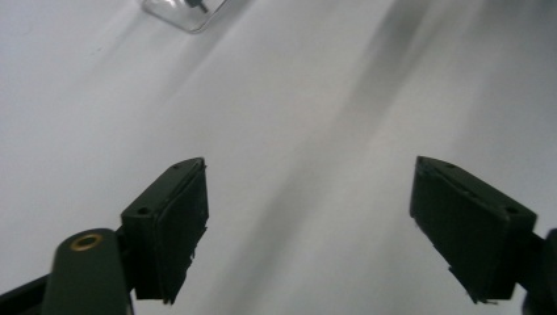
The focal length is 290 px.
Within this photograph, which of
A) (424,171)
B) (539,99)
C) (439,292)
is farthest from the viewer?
(539,99)

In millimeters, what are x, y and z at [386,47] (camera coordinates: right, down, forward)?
(76, -77, 199)

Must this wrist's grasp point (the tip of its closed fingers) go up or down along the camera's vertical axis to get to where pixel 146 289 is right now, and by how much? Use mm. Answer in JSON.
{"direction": "down", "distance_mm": 24}

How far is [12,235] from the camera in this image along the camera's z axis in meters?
0.167

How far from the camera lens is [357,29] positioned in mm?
205

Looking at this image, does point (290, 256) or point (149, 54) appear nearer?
point (290, 256)

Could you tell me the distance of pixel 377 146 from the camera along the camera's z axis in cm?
17.5

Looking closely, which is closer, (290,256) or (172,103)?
(290,256)

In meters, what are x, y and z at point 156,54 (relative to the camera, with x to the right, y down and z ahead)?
(-0.089, -0.075, 0.207)

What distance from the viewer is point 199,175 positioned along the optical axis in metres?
0.090

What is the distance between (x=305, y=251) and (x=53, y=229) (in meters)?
0.149

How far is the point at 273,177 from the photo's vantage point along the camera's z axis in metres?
0.171

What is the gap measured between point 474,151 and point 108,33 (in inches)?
10.54

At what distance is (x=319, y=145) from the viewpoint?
177 mm

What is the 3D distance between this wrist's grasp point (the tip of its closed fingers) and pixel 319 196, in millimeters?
57

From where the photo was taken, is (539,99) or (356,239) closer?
(356,239)

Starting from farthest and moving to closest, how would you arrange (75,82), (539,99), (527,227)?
1. (75,82)
2. (539,99)
3. (527,227)

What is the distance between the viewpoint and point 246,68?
0.199 m

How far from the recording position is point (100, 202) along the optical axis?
0.562ft

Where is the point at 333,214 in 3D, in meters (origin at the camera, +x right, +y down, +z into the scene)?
(0.031, 0.032, 0.163)

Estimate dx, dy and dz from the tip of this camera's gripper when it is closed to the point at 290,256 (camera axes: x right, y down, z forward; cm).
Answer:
(-0.3, 4.7, 4.3)

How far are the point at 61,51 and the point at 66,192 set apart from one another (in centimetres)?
11.2

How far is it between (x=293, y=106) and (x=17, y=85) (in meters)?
0.198

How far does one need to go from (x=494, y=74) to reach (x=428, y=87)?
4.5 cm

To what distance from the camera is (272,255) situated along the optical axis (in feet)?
0.515

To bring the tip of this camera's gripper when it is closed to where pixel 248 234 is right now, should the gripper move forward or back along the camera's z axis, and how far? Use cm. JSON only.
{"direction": "forward", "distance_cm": 4.8}

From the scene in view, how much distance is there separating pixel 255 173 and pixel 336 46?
0.108m
